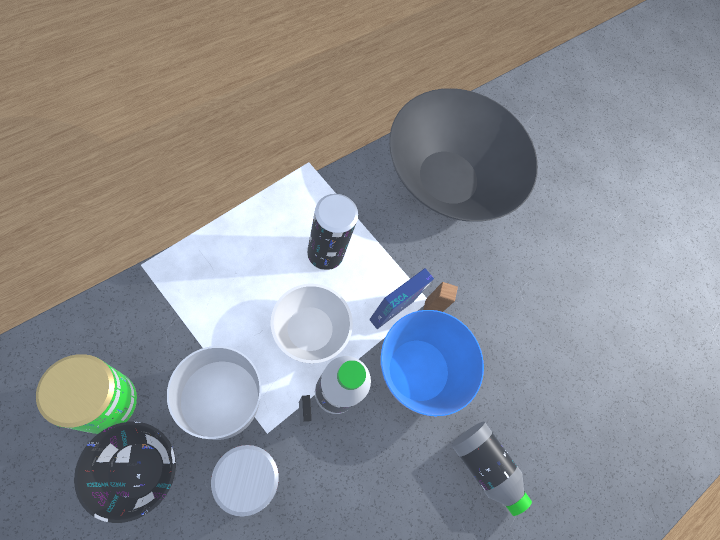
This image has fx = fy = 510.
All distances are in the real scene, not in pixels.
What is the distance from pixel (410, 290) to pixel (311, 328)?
5.9 inches.

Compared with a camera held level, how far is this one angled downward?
67°.

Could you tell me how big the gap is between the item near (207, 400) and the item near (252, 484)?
0.7 inches.

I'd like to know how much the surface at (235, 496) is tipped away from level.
0°.

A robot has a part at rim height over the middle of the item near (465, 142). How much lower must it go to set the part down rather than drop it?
2.9 inches.

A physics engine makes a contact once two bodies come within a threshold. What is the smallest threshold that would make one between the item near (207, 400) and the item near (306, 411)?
1.9 inches.

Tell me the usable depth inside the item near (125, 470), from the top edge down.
1.8 inches.

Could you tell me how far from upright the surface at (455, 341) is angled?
22°.

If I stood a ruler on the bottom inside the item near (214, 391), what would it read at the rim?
2.8 inches.

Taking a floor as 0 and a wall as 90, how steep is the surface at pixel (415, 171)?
39°.

